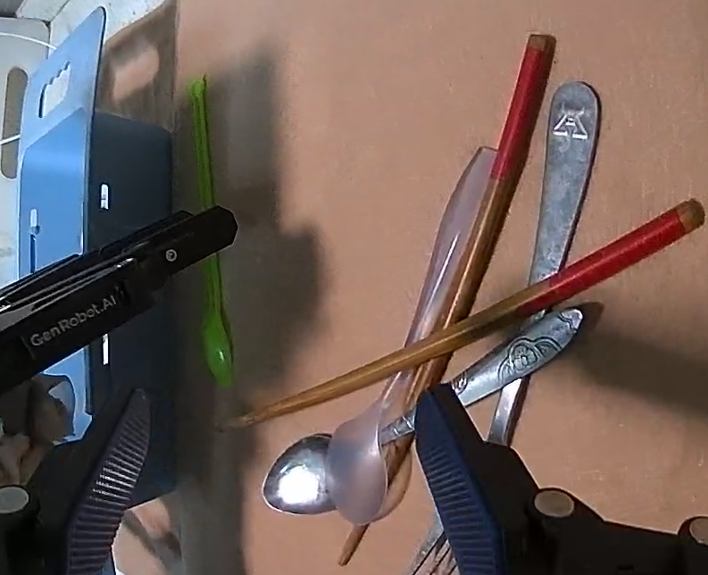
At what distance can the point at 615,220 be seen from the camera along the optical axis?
147 mm

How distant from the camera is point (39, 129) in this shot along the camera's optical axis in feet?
1.147

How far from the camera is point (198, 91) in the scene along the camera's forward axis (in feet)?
0.948

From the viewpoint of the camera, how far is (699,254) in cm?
13.0

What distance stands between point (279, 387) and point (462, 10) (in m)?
0.177

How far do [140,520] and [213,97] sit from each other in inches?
13.31

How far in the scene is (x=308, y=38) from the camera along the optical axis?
0.749 feet

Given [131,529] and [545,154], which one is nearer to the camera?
[545,154]

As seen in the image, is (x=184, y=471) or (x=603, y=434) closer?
(x=603, y=434)

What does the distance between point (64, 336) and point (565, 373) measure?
0.524ft

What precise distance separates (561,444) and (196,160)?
0.233 metres

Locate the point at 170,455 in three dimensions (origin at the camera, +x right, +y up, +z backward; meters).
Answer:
(-0.113, -0.108, -0.324)

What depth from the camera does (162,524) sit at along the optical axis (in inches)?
14.47

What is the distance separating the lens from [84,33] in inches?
11.39

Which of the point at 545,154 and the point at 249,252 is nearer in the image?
the point at 545,154

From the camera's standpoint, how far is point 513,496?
82 mm

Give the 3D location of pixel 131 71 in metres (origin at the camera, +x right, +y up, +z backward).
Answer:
(-0.175, 0.173, -0.391)

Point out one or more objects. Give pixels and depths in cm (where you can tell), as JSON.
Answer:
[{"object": "fork", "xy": [554, 255], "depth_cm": 15.9}, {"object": "clear spoon", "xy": [419, 318]}, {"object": "metal spoon", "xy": [303, 482], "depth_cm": 22.5}]
